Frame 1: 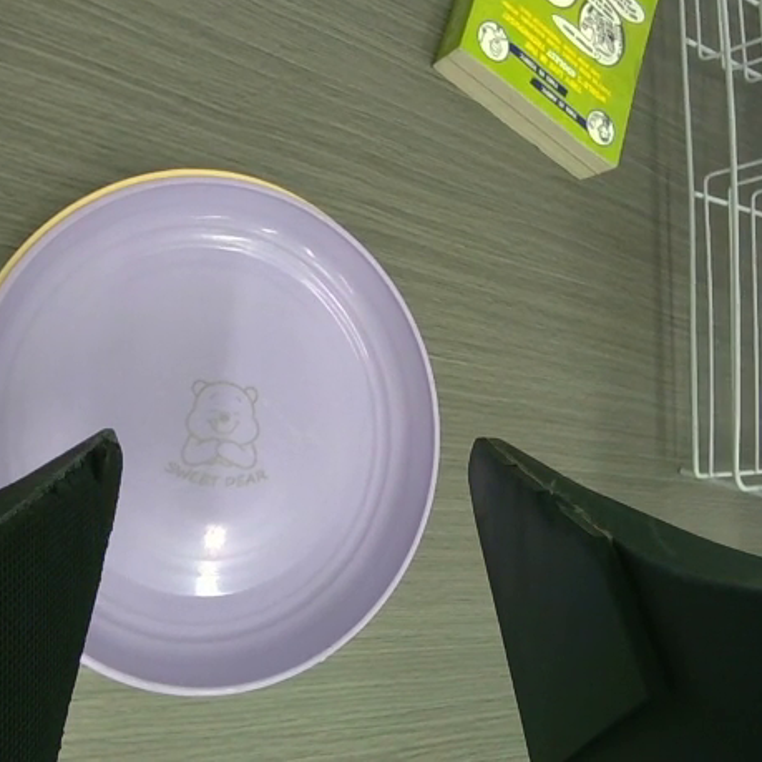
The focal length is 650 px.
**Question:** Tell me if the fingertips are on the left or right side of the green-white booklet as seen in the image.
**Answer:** left

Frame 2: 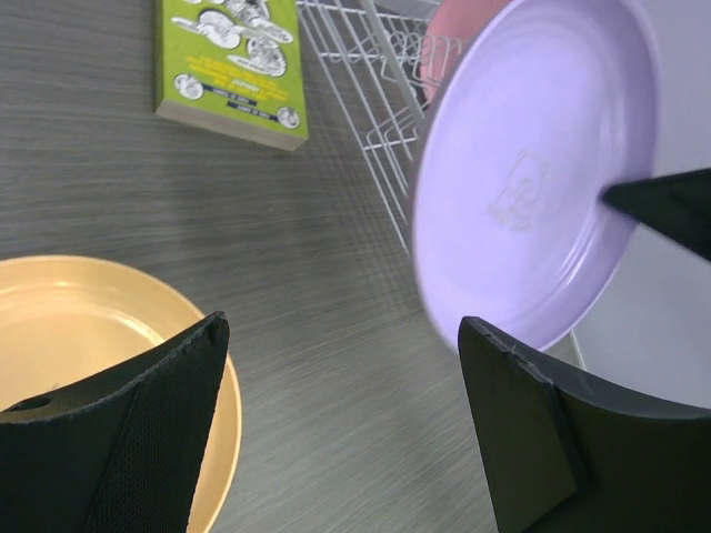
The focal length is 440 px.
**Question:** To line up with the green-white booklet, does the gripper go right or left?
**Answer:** left

